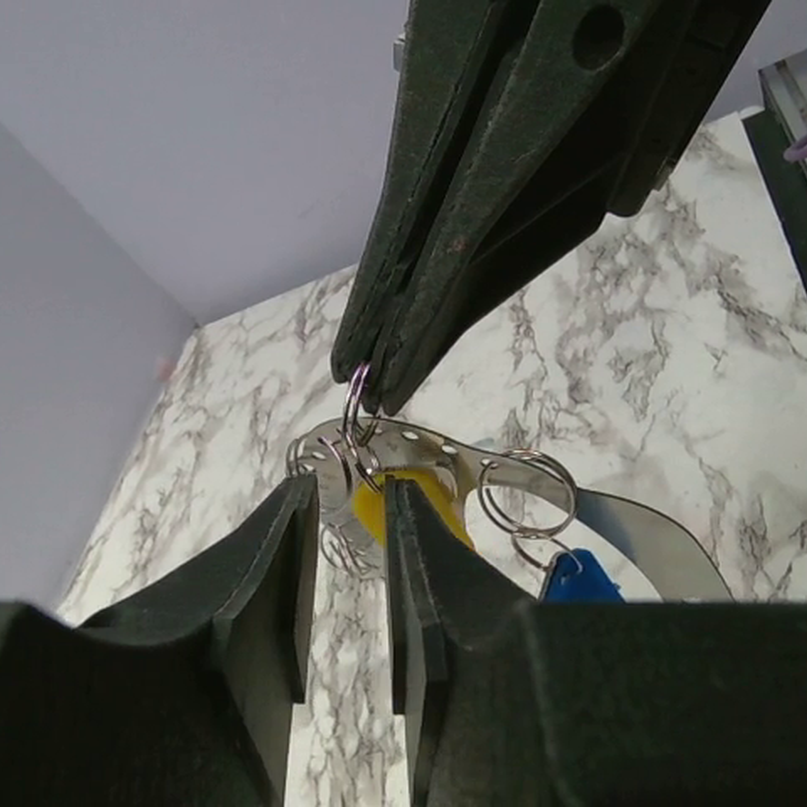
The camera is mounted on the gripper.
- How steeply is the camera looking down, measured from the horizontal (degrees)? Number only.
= 38
